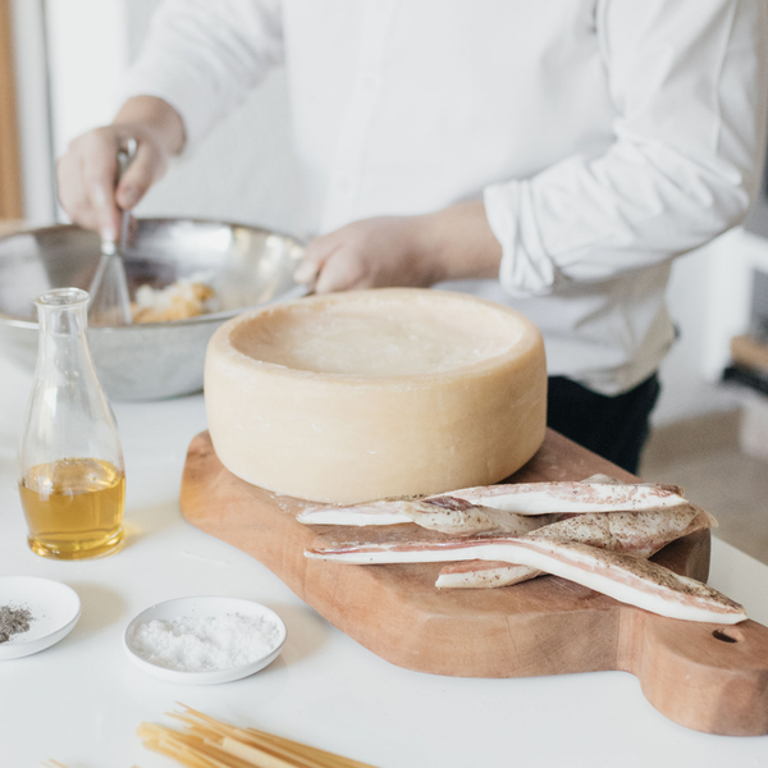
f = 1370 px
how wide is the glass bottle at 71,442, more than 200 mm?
no

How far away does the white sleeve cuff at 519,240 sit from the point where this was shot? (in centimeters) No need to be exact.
About 117 cm from the camera.

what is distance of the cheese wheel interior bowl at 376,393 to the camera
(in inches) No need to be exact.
35 in.

